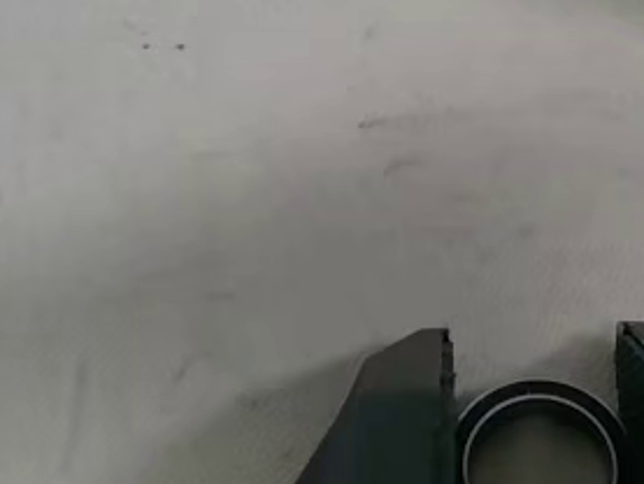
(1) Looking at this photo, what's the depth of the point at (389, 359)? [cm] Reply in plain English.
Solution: I'd say 9.4 cm.
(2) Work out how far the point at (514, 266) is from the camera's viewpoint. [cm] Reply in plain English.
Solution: Maybe 10.7 cm.
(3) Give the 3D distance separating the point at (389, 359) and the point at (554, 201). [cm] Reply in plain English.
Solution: Around 3.3 cm.
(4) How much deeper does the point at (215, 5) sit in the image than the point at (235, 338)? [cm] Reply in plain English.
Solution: It's 3.1 cm farther away.
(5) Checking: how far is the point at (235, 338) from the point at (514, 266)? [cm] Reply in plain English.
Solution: 3.4 cm
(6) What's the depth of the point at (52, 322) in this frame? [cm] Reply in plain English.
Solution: Estimated at 11.3 cm.
